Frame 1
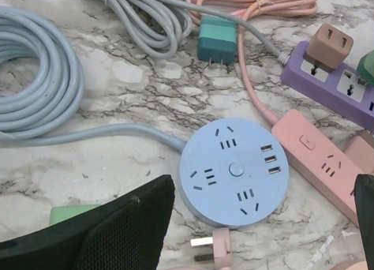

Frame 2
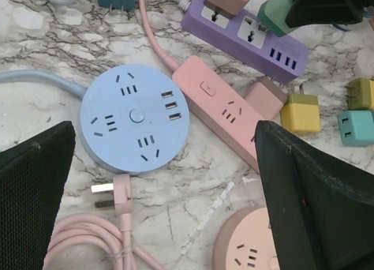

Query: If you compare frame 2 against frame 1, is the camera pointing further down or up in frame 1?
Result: up
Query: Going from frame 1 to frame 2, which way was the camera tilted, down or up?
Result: down
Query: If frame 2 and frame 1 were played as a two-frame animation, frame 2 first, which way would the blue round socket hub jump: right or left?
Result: right
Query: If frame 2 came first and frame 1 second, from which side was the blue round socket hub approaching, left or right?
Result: left
